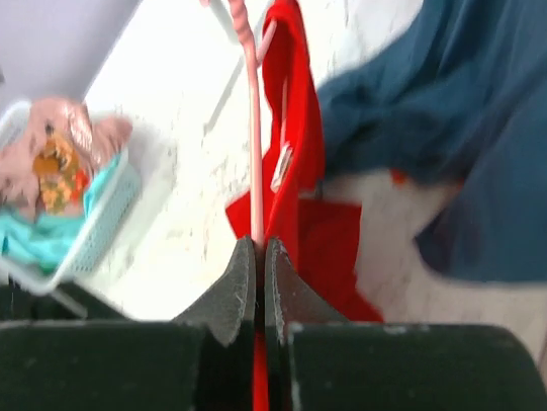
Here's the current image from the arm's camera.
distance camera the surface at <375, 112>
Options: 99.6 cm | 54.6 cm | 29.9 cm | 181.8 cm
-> 54.6 cm
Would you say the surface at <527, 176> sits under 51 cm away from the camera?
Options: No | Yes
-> Yes
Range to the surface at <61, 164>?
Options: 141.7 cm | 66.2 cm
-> 66.2 cm
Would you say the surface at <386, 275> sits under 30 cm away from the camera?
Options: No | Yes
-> No
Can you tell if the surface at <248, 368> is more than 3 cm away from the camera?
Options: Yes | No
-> Yes
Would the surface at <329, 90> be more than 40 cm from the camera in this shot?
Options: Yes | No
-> Yes
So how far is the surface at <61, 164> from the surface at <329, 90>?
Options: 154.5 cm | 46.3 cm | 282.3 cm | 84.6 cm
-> 46.3 cm
